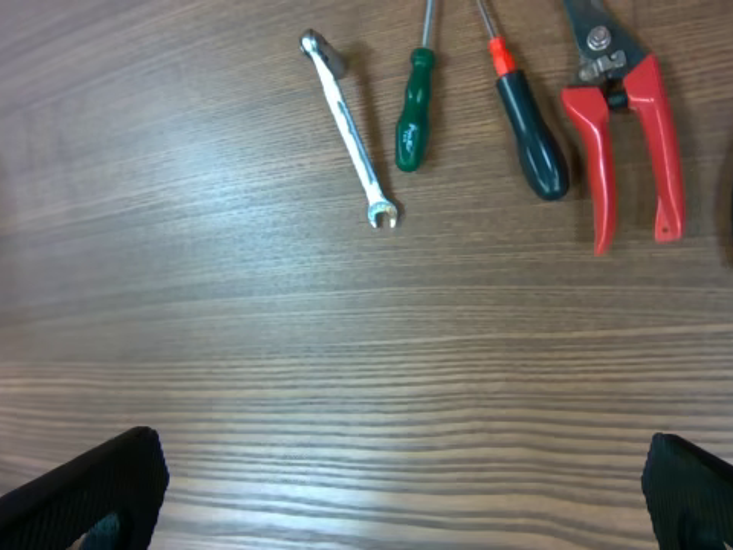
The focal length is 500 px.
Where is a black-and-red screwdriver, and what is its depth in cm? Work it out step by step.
Pixel: (541, 158)
Edge pixels: (490, 40), (557, 197)
Size in pixels = sqrt((557 - 490)^2 + (197 - 40)^2) = 171 px
True size ≈ 10.0 cm
Distance = focal length * true size / size in pixels = 500 * 10.0 / 171 = 29.2 cm
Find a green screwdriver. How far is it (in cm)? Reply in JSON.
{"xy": [413, 124], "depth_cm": 29.8}
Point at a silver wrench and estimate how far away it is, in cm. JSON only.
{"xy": [332, 67], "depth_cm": 31.5}
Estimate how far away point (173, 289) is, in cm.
38.7
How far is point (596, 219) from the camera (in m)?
0.272
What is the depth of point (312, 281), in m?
0.347
